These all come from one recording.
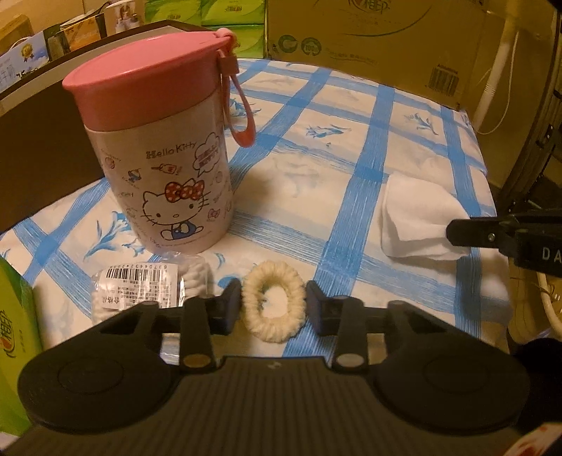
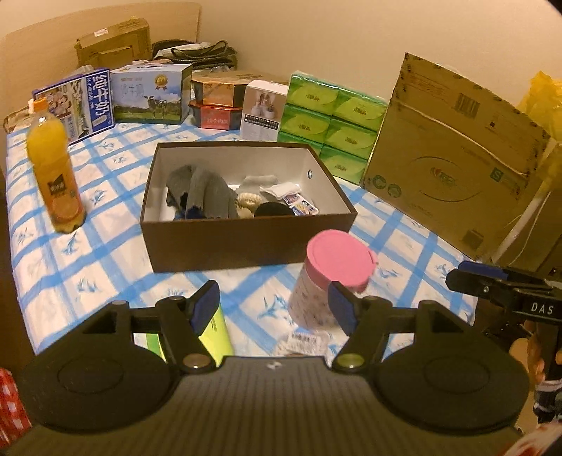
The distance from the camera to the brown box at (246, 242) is 399 mm.
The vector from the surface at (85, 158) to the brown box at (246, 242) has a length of 599 mm.
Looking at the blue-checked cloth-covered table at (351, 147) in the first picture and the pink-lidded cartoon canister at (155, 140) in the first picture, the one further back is the blue-checked cloth-covered table.
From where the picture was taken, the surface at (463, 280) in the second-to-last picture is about 172 mm away.
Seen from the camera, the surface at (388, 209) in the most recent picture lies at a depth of 642 mm.
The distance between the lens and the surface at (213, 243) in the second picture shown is 383 mm.
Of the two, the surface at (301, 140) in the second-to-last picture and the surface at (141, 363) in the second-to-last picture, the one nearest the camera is the surface at (141, 363) in the second-to-last picture.
